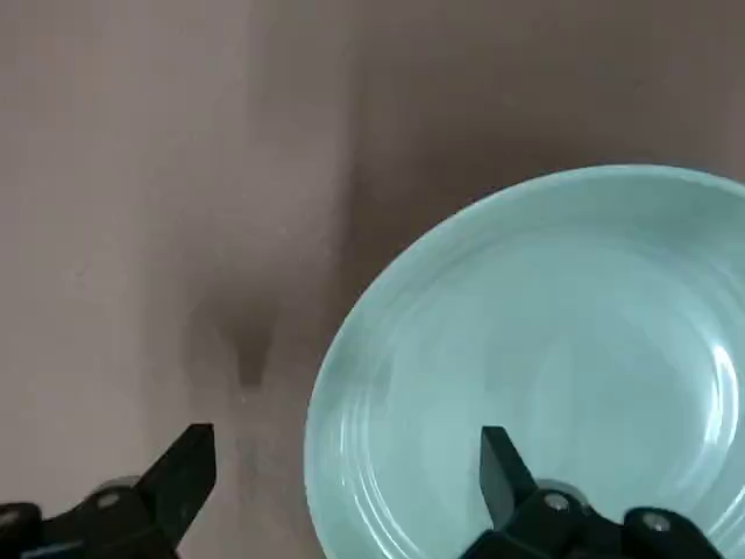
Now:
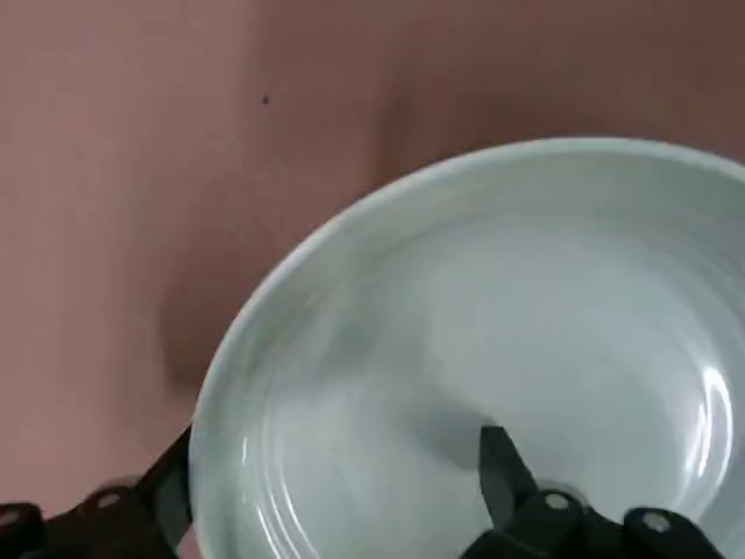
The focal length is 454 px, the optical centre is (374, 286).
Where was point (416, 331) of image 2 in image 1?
[672, 352]
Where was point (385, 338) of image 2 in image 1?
[649, 361]
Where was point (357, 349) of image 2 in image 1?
[627, 373]
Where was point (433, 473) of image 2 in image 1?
[693, 469]
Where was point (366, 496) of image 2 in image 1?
[639, 497]
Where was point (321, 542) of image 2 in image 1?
hidden
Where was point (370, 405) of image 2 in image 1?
[638, 418]
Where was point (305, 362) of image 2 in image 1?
[588, 390]
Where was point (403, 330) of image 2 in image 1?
[662, 353]
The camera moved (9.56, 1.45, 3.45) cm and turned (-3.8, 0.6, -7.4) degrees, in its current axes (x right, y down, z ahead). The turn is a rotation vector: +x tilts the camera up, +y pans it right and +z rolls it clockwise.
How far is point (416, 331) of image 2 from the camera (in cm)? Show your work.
In image 1: (672, 352)
Lens distortion: small
With the camera's turn undone = (672, 352) rotated by (3.8, -0.6, 7.4) degrees = (653, 358)
Disparity in x = 653 - 416 = 237 px
Pixels from centre = 653 - 374 = 279 px
Depth = (focal length * move right - pixels from centre * move ahead) / disparity = (454 * 9.56 - 279 * 3.45) / 237 = (4340.24 - 962.55) / 237 = 3377.69 / 237 = 14.3 cm
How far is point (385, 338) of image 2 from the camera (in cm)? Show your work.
In image 1: (649, 361)
Lens distortion: small
With the camera's turn undone = (649, 361) rotated by (3.8, -0.6, 7.4) degrees = (630, 364)
Disparity in x = 630 - 385 = 245 px
Pixels from centre = 630 - 374 = 256 px
Depth = (focal length * move right - pixels from centre * move ahead) / disparity = (454 * 9.56 - 256 * 3.45) / 245 = (4340.24 - 883.2) / 245 = 3457.04 / 245 = 14.1 cm
